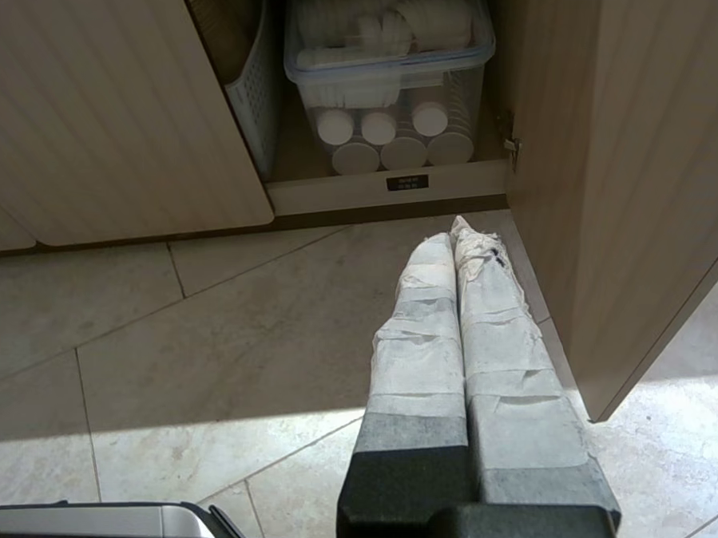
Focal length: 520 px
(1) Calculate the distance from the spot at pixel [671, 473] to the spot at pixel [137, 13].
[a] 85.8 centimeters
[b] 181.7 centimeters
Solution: a
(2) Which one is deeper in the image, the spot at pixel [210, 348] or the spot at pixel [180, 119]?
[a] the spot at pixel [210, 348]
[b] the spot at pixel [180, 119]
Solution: a
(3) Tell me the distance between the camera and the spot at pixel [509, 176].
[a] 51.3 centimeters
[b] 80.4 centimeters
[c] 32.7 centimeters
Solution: b
